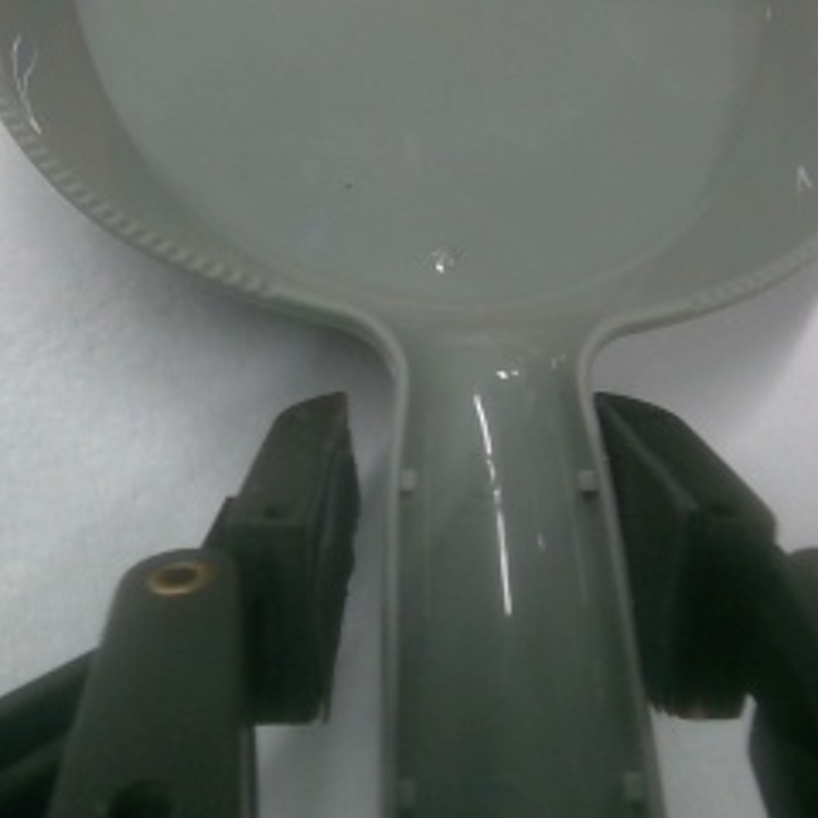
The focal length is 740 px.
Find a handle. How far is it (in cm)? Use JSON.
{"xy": [516, 700], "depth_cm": 7.4}
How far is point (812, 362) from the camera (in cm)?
14.6
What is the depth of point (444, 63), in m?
0.154
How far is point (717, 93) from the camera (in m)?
0.160
